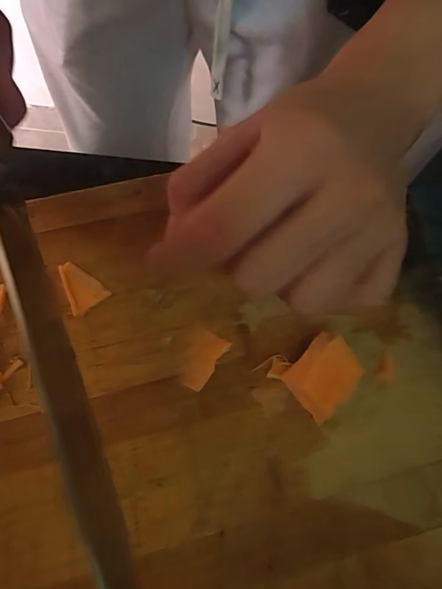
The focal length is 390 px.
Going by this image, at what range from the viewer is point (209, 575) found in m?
0.157

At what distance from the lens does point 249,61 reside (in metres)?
0.418

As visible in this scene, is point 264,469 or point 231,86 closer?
point 264,469

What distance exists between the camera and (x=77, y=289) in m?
0.189

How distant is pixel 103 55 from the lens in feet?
1.350

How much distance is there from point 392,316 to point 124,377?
0.134m

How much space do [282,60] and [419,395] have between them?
340 millimetres

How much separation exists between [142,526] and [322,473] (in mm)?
80

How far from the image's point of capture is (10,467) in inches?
6.62

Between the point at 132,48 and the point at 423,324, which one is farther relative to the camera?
the point at 132,48

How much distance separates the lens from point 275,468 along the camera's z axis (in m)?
0.173

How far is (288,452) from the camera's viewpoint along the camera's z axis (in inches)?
6.89

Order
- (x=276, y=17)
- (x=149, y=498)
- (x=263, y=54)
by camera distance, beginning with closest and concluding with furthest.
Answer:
1. (x=149, y=498)
2. (x=276, y=17)
3. (x=263, y=54)

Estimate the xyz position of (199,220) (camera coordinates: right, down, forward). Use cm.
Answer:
(-0.7, -2.3, 12.5)

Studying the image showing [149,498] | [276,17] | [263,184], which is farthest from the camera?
[276,17]

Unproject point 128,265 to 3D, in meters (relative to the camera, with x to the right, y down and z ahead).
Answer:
(-0.046, -0.014, 0.197)

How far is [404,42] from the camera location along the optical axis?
177 millimetres

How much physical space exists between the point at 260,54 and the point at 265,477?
39.4cm

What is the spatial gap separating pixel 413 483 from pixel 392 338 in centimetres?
6.6

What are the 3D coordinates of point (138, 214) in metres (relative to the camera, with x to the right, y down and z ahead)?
(-0.044, -0.042, 0.207)

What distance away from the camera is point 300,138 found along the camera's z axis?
12.9 centimetres

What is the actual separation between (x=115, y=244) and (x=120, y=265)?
11mm

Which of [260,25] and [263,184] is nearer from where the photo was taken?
[263,184]
